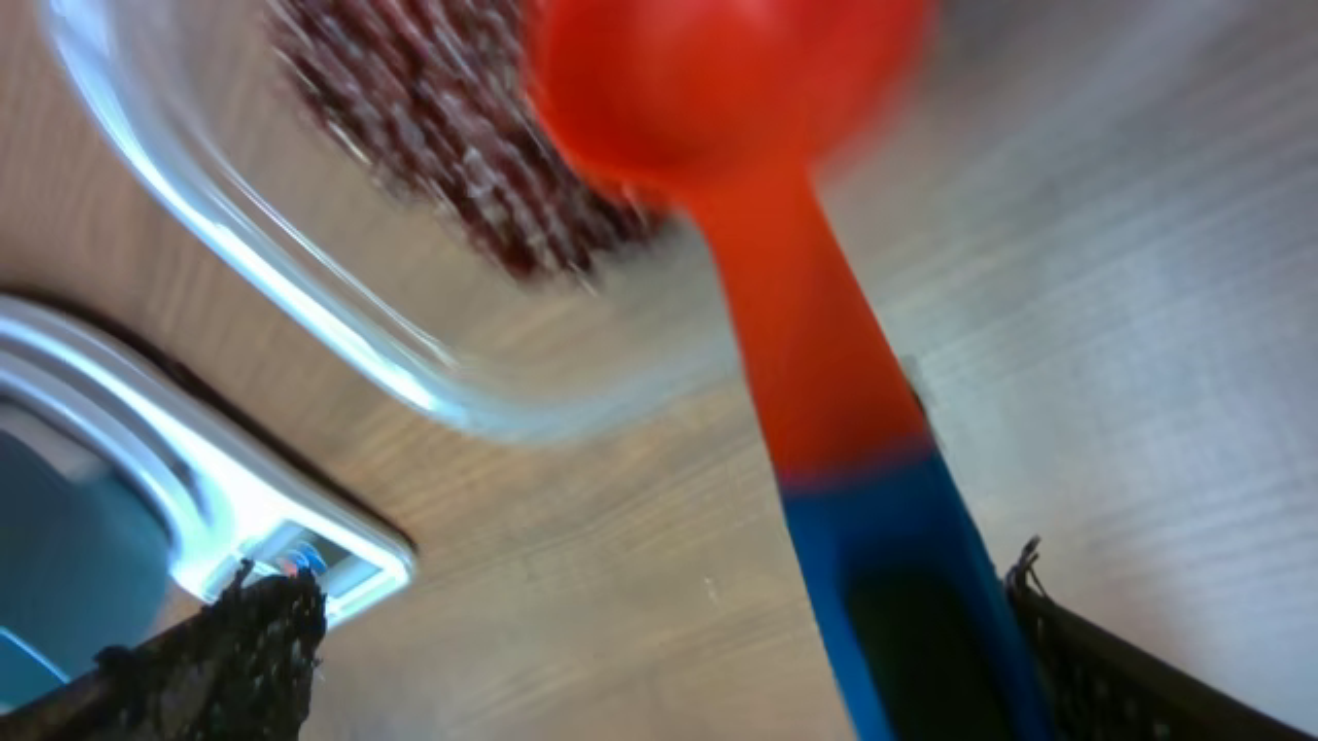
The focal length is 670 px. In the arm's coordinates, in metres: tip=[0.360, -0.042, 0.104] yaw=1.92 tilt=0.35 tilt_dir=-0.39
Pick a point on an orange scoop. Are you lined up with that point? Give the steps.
Orange scoop: at (697, 93)
Spot straight below the gripper: (756, 244)
Offset right in the picture ~ -0.011 m
Offset up in the picture ~ 0.050 m
Picture right, in the arm's axes = (cos(yaw), sin(yaw)) = (cos(1.92), sin(1.92)) = (-0.342, 0.940)
Picture up, in the arm's axes = (-sin(yaw), cos(yaw)) = (-0.940, -0.342)
Move = offset right * picture right + offset up * picture up = -0.011 * (-0.342, 0.940) + 0.050 * (-0.940, -0.342) = (-0.043, -0.027) m
Target = tip + move = (0.360, -0.042) + (-0.043, -0.027) = (0.317, -0.069) m
Length of the move = sqrt((-0.043)**2 + (-0.027)**2) = 0.051 m
Lined up (within 0.02 m)? 0.051 >= 0.02, so no
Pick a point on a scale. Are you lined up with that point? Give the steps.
Scale: at (244, 505)
Spot straight below the gripper: (756, 244)
Offset right in the picture ~ -0.209 m
Offset up in the picture ~ -0.146 m
Picture right, in the arm's axes = (cos(yaw), sin(yaw)) = (cos(1.92), sin(1.92)) = (-0.342, 0.940)
Picture up, in the arm's axes = (-sin(yaw), cos(yaw)) = (-0.940, -0.342)
Move = offset right * picture right + offset up * picture up = -0.209 * (-0.342, 0.940) + (-0.146) * (-0.940, -0.342) = (0.209, -0.147) m
Target = tip + move = (0.360, -0.042) + (0.209, -0.147) = (0.569, -0.189) m
Length of the move = sqrt(0.209**2 + (-0.147)**2) = 0.256 m
Lined up (within 0.02 m)? 0.256 >= 0.02, so no
